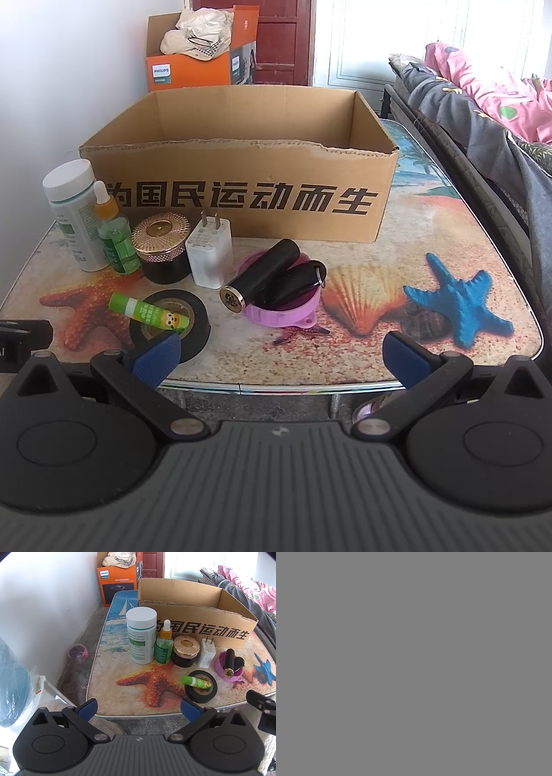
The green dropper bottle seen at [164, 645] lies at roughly 22.5 cm from the camera.
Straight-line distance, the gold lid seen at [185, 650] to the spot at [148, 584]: 28.0 cm.
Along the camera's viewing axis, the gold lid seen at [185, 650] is 22.9 cm out.
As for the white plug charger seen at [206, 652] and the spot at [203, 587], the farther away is the spot at [203, 587].
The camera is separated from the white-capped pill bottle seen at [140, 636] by 20.8 cm.
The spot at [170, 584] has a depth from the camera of 34.8 cm.
